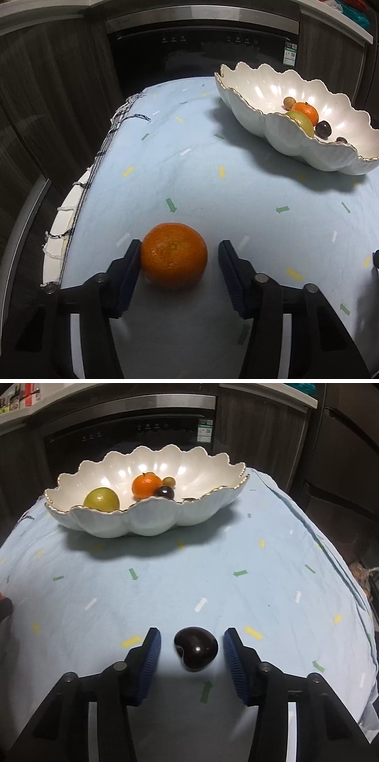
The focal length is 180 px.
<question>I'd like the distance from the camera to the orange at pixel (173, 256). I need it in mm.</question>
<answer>About 93 mm</answer>
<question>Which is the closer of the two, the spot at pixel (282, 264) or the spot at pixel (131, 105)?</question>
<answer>The spot at pixel (282, 264)</answer>
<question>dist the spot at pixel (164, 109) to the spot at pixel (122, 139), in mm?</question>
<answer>About 95 mm</answer>
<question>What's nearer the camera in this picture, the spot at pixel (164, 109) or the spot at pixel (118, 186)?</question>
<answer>The spot at pixel (118, 186)</answer>
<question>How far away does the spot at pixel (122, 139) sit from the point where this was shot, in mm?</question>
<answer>About 214 mm</answer>
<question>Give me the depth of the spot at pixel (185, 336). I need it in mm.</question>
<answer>About 86 mm</answer>
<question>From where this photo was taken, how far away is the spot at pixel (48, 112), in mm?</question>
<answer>About 257 mm</answer>
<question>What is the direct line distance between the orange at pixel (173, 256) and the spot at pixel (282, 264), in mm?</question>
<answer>About 85 mm</answer>
